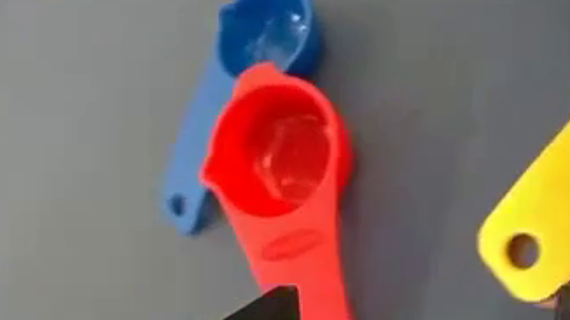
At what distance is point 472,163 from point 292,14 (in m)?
0.117

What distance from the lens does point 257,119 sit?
25.4 centimetres

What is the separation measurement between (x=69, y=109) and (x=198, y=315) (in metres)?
0.160

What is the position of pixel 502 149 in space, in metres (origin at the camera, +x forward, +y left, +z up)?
(0.210, -0.084, 0.004)

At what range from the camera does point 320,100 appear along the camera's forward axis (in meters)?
0.227

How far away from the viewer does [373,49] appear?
0.256 meters

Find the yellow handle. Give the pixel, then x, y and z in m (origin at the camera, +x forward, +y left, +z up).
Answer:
(548, 233), at (0.145, -0.072, -0.020)

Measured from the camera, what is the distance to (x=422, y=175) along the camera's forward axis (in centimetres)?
22.4

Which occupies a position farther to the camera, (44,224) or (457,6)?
(44,224)

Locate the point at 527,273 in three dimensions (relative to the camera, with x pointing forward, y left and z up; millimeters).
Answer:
(148, -67, -32)

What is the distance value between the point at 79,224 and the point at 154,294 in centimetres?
7.0

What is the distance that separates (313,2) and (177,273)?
0.145m

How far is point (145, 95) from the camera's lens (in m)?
0.324

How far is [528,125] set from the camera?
20.7 centimetres

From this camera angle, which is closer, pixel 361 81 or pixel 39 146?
pixel 361 81

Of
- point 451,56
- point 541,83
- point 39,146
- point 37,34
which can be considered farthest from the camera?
point 37,34

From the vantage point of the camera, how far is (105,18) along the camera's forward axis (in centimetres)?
36.3

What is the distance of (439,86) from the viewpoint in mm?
233
